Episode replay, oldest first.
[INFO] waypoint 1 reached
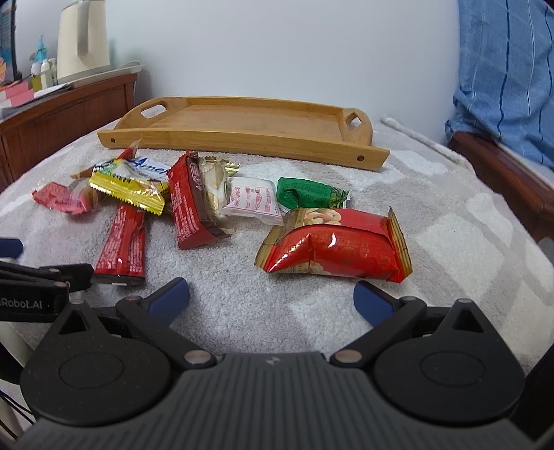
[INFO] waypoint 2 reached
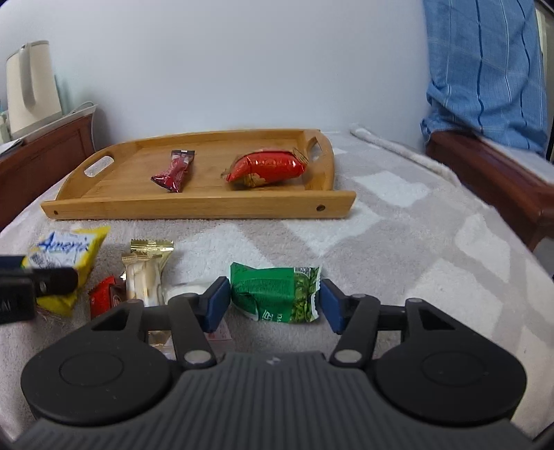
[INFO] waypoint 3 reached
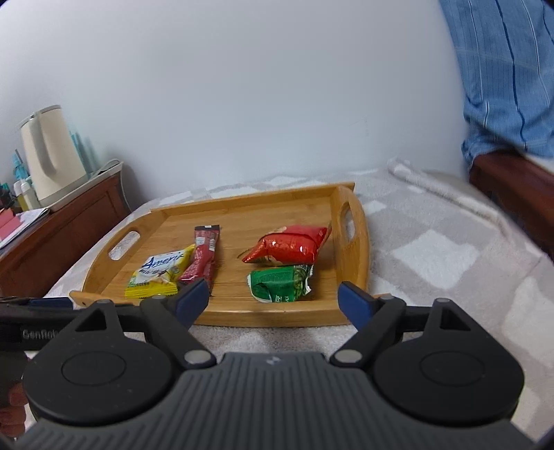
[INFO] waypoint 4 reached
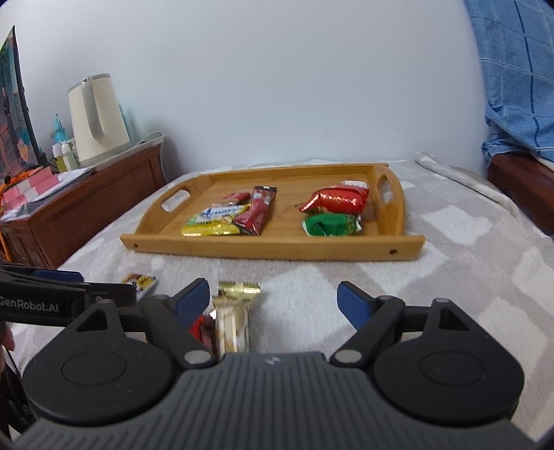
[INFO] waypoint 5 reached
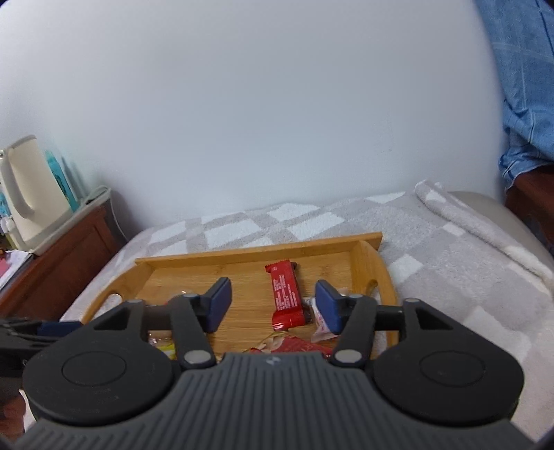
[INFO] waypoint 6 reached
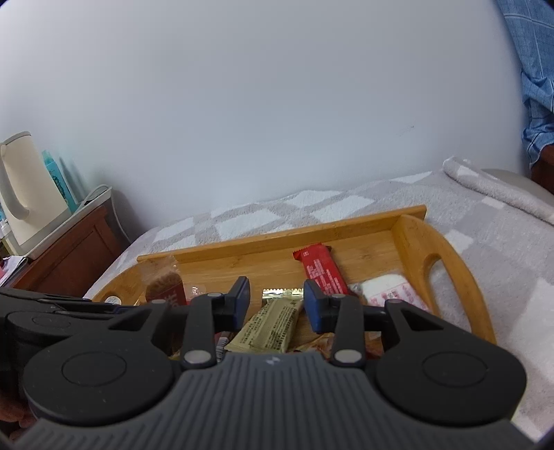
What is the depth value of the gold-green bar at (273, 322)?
approx. 17.6 cm
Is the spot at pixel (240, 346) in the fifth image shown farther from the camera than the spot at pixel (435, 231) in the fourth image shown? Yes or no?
no
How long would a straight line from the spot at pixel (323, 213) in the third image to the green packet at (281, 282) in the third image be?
approx. 16.6 cm
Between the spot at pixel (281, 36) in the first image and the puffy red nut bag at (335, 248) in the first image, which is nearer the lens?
the puffy red nut bag at (335, 248) in the first image
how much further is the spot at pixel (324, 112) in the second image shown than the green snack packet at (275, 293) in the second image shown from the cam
approx. 48.9 cm
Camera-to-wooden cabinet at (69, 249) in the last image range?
approx. 42.2 cm
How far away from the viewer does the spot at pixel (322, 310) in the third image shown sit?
approx. 18.6 cm
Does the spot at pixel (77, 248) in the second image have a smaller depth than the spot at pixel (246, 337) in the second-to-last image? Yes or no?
yes
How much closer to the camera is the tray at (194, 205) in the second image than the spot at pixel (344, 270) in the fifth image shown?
4.6 cm
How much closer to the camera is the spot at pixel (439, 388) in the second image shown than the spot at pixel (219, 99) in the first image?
44.3 cm
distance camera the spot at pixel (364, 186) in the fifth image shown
approx. 49.8 cm
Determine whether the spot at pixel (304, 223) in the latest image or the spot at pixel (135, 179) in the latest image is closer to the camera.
the spot at pixel (304, 223) in the latest image
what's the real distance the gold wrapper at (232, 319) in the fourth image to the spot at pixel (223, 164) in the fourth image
approx. 65.0 cm
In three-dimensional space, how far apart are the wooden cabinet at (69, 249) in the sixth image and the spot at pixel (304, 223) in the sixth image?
approx. 48.6 cm
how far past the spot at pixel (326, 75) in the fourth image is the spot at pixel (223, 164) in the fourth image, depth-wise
approx. 20.5 cm
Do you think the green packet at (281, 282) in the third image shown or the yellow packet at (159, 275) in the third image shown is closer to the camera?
the green packet
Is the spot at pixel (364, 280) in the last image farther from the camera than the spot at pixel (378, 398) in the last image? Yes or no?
yes
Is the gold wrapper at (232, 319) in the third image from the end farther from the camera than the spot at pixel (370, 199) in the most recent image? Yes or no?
no
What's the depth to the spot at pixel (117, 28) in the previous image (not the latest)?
approx. 38.7 cm
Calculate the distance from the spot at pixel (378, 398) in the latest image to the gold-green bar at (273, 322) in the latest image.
approx. 14.2 cm
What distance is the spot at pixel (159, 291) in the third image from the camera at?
approx. 24.4 cm
